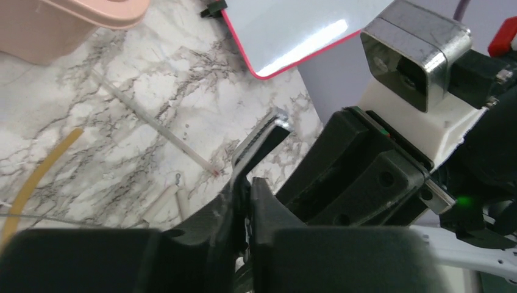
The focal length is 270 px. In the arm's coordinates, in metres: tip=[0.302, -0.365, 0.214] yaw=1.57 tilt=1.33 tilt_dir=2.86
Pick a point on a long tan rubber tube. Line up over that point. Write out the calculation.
Long tan rubber tube: at (31, 183)
Going straight down, the gripper lands at: (110, 208)
Gap right in the picture ≈ -0.069 m
Gap up in the picture ≈ 0.015 m
Picture right, in the arm's axes = (cos(yaw), sin(yaw)) = (cos(1.57), sin(1.57)) = (0.001, 1.000)
Picture up, in the arm's axes = (-sin(yaw), cos(yaw)) = (-1.000, 0.001)
Move = gap right × picture right + gap up × picture up = -0.069 × (0.001, 1.000) + 0.015 × (-1.000, 0.001) = (-0.015, -0.069) m
Goal = tip + move = (0.302, -0.365) + (-0.015, -0.069) = (0.287, -0.434) m
Distance to move = √((-0.015)² + (-0.069)²) = 0.071 m
Lined up to begin with (within 0.02 m)? 0.071 ≥ 0.02, so no
